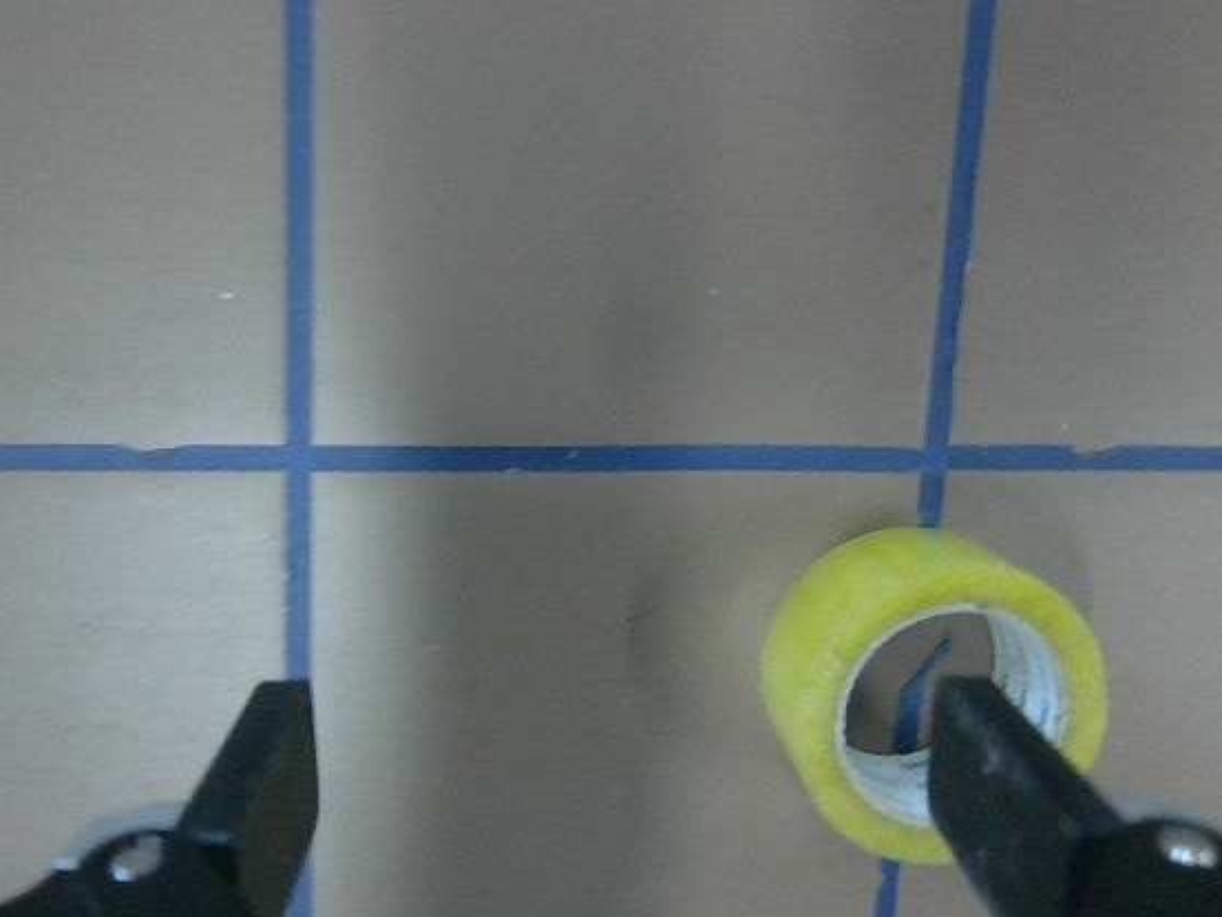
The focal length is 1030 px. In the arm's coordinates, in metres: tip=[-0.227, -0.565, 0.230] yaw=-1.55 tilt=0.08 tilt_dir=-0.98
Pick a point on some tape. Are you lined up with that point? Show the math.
Tape: at (893, 580)
Where the gripper would land: (548, 460)
Gap right in the image ~ 0.118 m
Gap up in the image ~ -0.038 m
Image right, in the arm's axes = (cos(yaw), sin(yaw)) = (cos(-1.55), sin(-1.55)) = (0.021, -1.000)
Image up, in the arm's axes = (-sin(yaw), cos(yaw)) = (1.000, 0.021)
Move = gap right * image right + gap up * image up = 0.118 * (0.021, -1.000) + (-0.038) * (1.000, 0.021) = (-0.036, -0.119) m
Target = tip + move = (-0.227, -0.565) + (-0.036, -0.119) = (-0.263, -0.684) m
Length of the move = sqrt((-0.036)**2 + (-0.119)**2) = 0.124 m
Lined up (within 0.02 m)? 0.124 >= 0.02, so no
